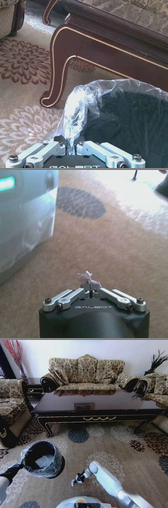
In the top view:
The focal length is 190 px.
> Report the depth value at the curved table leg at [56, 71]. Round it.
The camera is 0.79 m from the curved table leg at [56, 71].
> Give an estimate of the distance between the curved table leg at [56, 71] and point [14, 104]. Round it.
roughly 0.25 m
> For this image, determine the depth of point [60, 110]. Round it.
Roughly 0.91 m.
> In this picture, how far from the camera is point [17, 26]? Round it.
Its depth is about 1.32 m.
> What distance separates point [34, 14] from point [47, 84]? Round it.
1.28 m or so.
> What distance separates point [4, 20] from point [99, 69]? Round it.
That's roughly 0.77 m.
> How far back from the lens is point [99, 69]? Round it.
Roughly 1.49 m.
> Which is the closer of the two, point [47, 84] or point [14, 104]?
The nearer one is point [14, 104].
